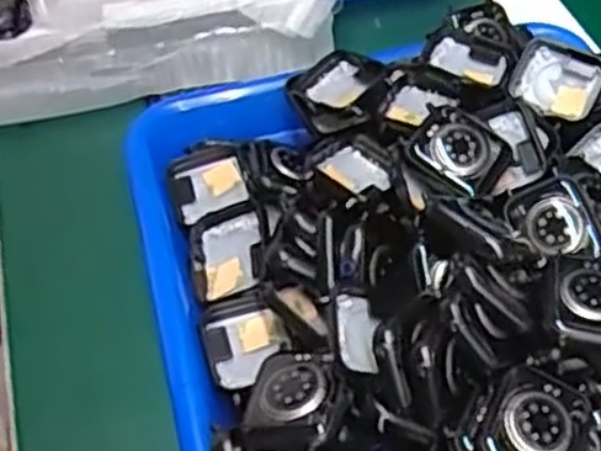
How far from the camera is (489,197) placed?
1.210 ft

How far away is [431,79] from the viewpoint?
0.410m

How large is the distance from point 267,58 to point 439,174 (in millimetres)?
148

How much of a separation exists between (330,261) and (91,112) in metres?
0.185

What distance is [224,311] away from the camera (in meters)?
0.377

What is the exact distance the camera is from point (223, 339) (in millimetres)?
372

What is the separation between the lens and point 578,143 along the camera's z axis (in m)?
0.383

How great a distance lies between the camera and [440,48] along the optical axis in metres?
0.419

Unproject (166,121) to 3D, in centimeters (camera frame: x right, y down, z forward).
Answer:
(-6.5, -5.3, 44.7)

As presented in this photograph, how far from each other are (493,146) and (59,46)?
0.232 meters

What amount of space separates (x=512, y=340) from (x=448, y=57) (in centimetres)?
15.9

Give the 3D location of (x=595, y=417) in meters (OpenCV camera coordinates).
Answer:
(0.114, 0.075, 0.330)

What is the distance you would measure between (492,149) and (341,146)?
0.227 ft

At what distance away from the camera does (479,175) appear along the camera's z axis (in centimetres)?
36.8

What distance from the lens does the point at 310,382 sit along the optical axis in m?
0.328

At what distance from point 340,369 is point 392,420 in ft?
0.086

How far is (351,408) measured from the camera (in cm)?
32.7

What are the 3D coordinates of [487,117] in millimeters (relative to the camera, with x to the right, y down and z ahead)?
(85, -49, 386)
